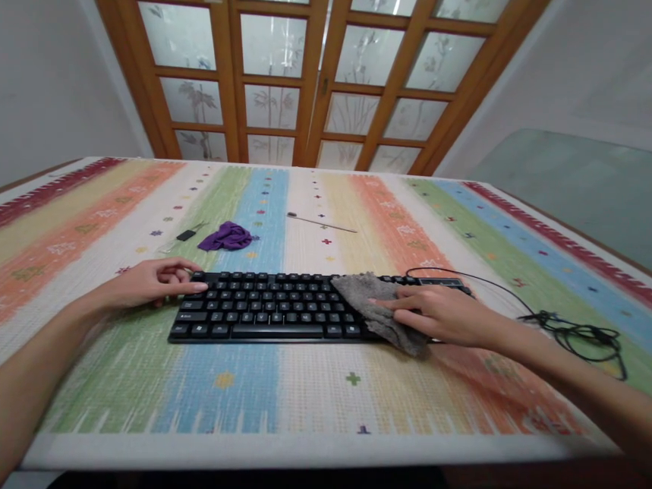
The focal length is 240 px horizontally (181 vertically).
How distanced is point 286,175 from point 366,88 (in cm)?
159.1

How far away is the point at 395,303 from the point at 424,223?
381 millimetres

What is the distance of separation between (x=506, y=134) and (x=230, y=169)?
2.022 meters

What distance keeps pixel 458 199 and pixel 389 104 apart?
1.561 metres

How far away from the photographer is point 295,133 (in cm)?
190.4

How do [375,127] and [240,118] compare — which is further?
[375,127]

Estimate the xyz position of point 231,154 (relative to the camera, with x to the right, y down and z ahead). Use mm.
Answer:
(-851, -1073, 1964)

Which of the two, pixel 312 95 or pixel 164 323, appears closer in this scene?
pixel 164 323

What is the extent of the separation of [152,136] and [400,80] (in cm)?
195.2

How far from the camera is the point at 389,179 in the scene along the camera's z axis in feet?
2.818

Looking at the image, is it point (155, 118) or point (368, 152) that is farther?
point (368, 152)

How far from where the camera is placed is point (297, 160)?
85.64 inches

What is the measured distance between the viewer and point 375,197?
2.336ft

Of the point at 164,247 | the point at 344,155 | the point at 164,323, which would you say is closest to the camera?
the point at 164,323

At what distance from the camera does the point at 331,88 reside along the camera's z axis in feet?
5.408

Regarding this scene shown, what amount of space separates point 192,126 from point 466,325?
2313 mm

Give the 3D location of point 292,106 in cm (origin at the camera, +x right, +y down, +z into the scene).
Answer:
(-26.1, -139.9, 172.3)

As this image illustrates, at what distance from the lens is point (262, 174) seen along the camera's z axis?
2.422 ft

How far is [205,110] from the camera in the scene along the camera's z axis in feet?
5.276

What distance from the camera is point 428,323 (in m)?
0.286

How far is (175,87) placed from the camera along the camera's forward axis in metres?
1.465

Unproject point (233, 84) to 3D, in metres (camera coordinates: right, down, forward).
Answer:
(-0.648, -1.487, 1.506)

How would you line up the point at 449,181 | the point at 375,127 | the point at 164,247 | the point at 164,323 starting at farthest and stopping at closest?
1. the point at 375,127
2. the point at 449,181
3. the point at 164,247
4. the point at 164,323
